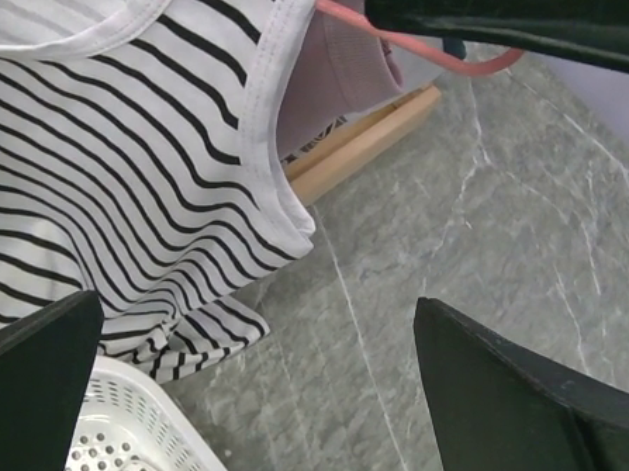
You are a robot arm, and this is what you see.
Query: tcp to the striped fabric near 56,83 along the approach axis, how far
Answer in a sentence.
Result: The fingertips would come level with the striped fabric near 56,83 after a forward move of 4.9 in.
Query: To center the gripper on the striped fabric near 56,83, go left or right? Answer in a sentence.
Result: With the gripper as reference, the striped fabric near 56,83 sits to the left.
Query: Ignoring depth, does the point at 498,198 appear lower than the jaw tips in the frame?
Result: No.
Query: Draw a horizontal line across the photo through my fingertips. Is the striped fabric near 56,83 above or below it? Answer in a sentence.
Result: The striped fabric near 56,83 appears above the fingertips in the photo.
